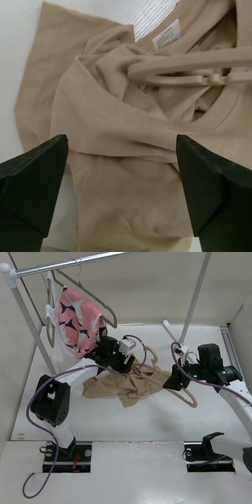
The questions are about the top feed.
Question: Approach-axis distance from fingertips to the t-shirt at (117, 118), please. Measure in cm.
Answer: 3.3

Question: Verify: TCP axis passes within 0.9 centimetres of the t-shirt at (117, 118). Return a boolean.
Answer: False

